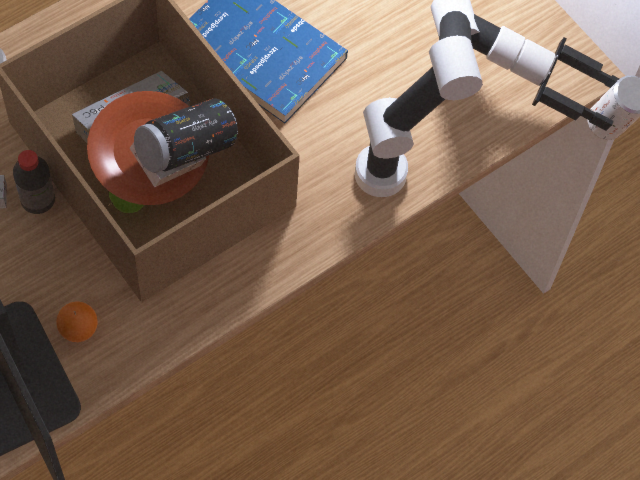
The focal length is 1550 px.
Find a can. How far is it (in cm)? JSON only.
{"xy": [618, 107], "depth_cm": 245.8}
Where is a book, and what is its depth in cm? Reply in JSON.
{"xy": [270, 51], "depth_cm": 262.8}
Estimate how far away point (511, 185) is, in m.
3.288
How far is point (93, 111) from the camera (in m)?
2.518
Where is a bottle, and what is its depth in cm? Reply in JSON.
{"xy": [33, 183], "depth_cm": 241.5}
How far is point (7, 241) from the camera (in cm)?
247.5
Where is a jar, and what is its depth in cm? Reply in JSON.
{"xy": [185, 135], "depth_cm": 234.9}
